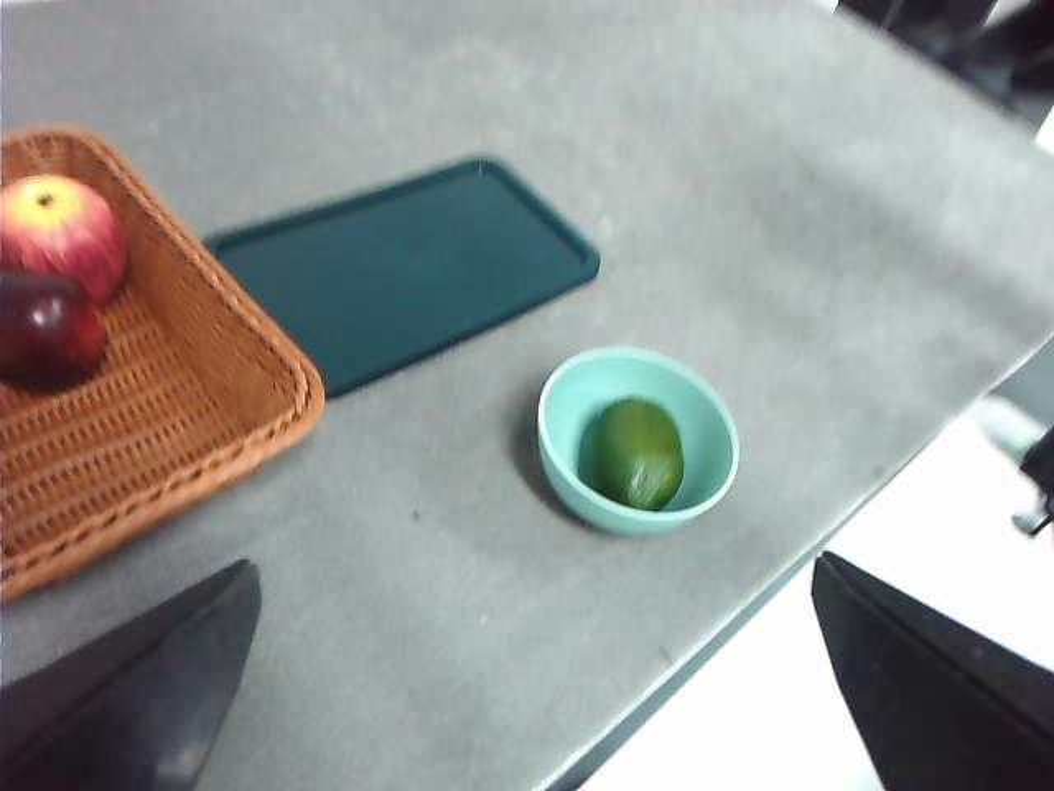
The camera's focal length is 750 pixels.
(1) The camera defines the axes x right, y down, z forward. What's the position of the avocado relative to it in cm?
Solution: (5.8, 3.4, 43.6)
